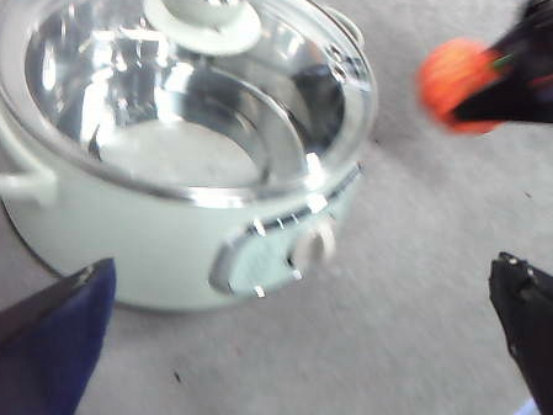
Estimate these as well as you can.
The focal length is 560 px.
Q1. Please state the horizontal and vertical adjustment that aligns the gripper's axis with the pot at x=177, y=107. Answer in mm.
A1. Left by 111mm, down by 54mm.

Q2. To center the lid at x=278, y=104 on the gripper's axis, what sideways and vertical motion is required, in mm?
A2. Left by 23mm, down by 47mm.

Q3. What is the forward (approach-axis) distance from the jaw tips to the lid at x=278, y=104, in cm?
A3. About 33.9cm.

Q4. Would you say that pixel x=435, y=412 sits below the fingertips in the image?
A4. Yes.

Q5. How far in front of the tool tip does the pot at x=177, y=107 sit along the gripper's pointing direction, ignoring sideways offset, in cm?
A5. About 35.4cm.

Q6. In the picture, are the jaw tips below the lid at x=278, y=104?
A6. Yes.

